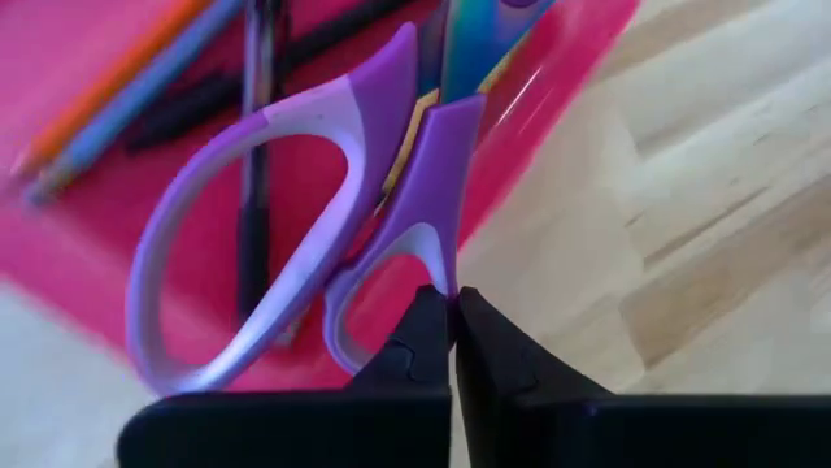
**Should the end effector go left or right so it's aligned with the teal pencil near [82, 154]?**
left

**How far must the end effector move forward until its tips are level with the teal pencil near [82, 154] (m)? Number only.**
0.033

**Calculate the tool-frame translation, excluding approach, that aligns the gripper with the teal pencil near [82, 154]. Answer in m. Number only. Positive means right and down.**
-0.115, -0.036

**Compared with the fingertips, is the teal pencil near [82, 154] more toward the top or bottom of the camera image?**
top

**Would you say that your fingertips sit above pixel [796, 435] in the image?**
yes

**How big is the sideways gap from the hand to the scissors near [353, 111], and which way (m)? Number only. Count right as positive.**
-0.023

